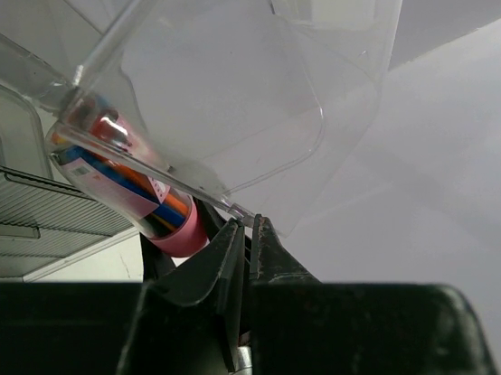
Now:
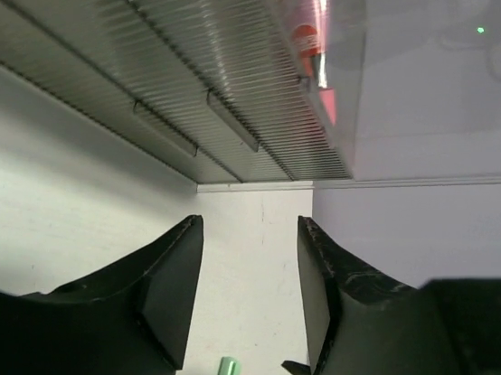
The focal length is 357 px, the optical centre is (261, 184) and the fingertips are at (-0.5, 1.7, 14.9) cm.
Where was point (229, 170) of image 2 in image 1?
[38, 255]
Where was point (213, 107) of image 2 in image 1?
out of view
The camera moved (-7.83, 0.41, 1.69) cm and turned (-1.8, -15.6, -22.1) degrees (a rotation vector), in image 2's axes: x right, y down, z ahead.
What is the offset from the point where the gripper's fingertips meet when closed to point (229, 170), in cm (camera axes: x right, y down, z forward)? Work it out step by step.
Same point in image 1: (38, 255)
Lens distortion: small
Corrected for the turn = (38, 255) rotated by (1.8, 15.6, 22.1) degrees = (148, 175)
Shift in x = 148 - 229 = -81 px
Pixels from centre = 148 - 261 = -113 px
Depth = (focal length · move right - pixels from centre · move ahead) / shift = (357 · (-7.83) - (-113) · 1.69) / (-81) = (-2795.31 - (-190.97)) / (-81) = -2604.34 / (-81) = 32.2 cm
Right of the camera = (x - centre x) · depth / focal length = (229 - 261) · 32.2 / 357 = -2.9 cm
Down from the camera = (y - centre y) · depth / focal length = (170 - 184) · 32.2 / 357 = -1.3 cm
Offset = (right, down, depth) - fingertips = (-2.9, -1.3, 32.2) - (-0.5, 1.7, 14.9) = (-2.4, -3.0, 17.3) cm
Between the fingers? no
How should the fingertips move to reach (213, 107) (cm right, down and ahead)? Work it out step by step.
Same point in image 1: out of view, so can't triangulate
Depth by eye ≈ 19.8 cm
Right of the camera = (x - centre x) · depth / focal length = (213 - 261) · 19.8 / 357 = -2.7 cm
Down from the camera = (y - centre y) · depth / focal length = (107 - 184) · 19.8 / 357 = -4.3 cm
Offset = (right, down, depth) - fingertips = (-2.7, -4.3, 19.8) - (-0.5, 1.7, 14.9) = (-2.2, -6.0, 4.9) cm
Between the fingers? no
